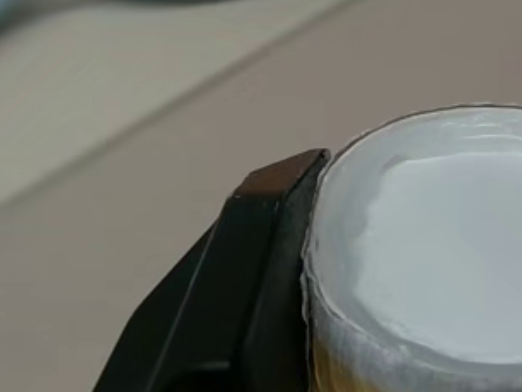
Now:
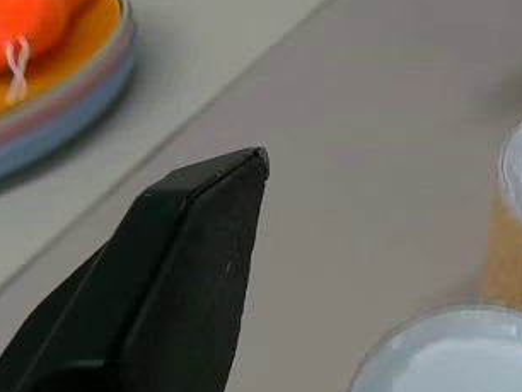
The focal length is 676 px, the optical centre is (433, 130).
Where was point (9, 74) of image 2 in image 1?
out of view
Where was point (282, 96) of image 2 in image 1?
out of view
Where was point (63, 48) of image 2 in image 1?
out of view
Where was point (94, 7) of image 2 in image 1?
out of view
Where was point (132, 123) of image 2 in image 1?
out of view
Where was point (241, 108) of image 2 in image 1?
out of view
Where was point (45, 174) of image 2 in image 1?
out of view
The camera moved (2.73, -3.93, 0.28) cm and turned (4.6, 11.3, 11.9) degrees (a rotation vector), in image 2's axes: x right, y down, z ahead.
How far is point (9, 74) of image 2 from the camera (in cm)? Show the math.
Match in image 1: out of view, so can't triangulate
Depth ~ 33.3 cm
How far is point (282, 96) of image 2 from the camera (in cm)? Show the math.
Match in image 1: out of view, so can't triangulate
Depth ~ 36.0 cm
